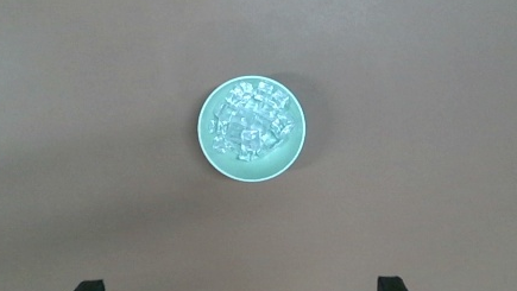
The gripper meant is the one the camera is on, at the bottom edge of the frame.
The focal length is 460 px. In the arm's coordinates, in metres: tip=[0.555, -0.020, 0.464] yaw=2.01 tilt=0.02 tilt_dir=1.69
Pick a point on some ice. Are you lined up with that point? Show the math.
Ice: at (253, 124)
Spot straight below the gripper: (255, 124)
Gap right in the picture ≈ -0.003 m
Gap up in the picture ≈ 0.001 m
Picture right, in the arm's axes = (cos(yaw), sin(yaw)) = (cos(2.01), sin(2.01)) = (-0.425, 0.905)
Picture up, in the arm's axes = (-sin(yaw), cos(yaw)) = (-0.905, -0.425)
Move = gap right × picture right + gap up × picture up = -0.003 × (-0.425, 0.905) + 0.001 × (-0.905, -0.425) = (0.000, -0.003) m
Goal = tip + move = (0.555, -0.020) + (0.000, -0.003) = (0.555, -0.023) m
Distance to move = √(0.000² + (-0.003)²) = 0.003 m
Lined up (within 0.02 m)? 0.003 < 0.02, so yes
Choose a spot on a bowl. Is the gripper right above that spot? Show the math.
Bowl: at (210, 146)
Spot straight below the gripper: (255, 124)
Gap right in the picture ≈ -0.058 m
Gap up in the picture ≈ -0.026 m
Picture right, in the arm's axes = (cos(yaw), sin(yaw)) = (cos(2.01), sin(2.01)) = (-0.425, 0.905)
Picture up, in the arm's axes = (-sin(yaw), cos(yaw)) = (-0.905, -0.425)
Move = gap right × picture right + gap up × picture up = -0.058 × (-0.425, 0.905) + (-0.026) × (-0.905, -0.425) = (0.048, -0.041) m
Goal = tip + move = (0.555, -0.020) + (0.048, -0.041) = (0.603, -0.061) m
Distance to move = √(0.048² + (-0.041)²) = 0.063 m
Lined up (within 0.02 m)? 0.063 ≥ 0.02, so no
